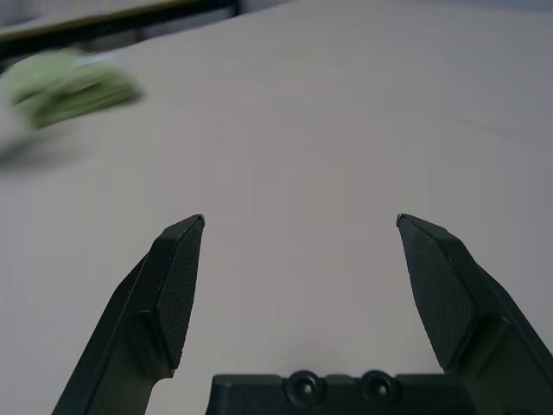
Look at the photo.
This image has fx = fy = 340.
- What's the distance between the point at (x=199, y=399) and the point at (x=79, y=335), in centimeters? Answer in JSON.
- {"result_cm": 7.8}
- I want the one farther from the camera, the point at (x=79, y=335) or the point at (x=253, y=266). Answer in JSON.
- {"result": "point at (x=253, y=266)"}
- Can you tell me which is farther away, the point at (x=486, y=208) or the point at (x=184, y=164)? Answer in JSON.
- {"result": "point at (x=184, y=164)"}
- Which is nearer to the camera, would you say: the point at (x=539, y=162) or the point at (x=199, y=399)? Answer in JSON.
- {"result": "point at (x=199, y=399)"}
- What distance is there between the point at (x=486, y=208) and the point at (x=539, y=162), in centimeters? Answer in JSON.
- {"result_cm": 7.4}
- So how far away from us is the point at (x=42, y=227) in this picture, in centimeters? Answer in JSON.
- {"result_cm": 26.2}
